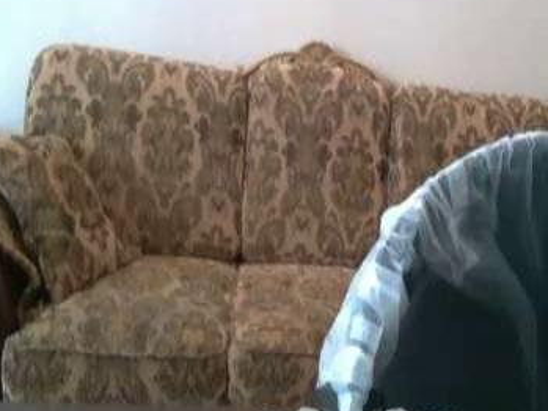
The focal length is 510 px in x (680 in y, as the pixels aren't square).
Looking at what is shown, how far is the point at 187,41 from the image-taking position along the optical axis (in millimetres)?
2133

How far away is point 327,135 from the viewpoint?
1.88 m

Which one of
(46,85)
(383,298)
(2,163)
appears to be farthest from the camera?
(46,85)

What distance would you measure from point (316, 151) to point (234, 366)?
788 mm

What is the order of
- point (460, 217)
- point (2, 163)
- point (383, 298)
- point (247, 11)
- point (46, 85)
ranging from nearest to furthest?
point (383, 298) → point (460, 217) → point (2, 163) → point (46, 85) → point (247, 11)

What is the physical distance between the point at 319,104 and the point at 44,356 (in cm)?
110.1

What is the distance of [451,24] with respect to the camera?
85.00 inches

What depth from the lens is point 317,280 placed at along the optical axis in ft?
5.48

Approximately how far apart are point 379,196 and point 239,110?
0.57m

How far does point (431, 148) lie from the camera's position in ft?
6.14

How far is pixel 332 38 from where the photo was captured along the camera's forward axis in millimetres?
2152

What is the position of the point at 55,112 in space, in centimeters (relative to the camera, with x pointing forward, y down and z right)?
(182.6, -23.8, -73.7)

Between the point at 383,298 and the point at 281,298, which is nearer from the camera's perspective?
the point at 383,298

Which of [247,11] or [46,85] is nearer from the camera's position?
[46,85]

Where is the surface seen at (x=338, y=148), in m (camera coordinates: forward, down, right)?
(1.882, -0.159, 0.244)

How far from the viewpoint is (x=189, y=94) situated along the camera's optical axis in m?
1.86

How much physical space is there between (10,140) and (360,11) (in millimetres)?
1366

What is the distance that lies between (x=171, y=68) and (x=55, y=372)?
92.6 centimetres

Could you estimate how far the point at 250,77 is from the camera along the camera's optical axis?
1.94 meters

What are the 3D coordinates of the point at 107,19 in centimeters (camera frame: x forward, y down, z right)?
(211.5, -55.3, -65.1)

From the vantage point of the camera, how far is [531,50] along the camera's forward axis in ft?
7.15

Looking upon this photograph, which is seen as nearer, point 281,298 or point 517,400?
point 517,400

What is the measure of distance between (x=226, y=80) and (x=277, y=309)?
0.75m
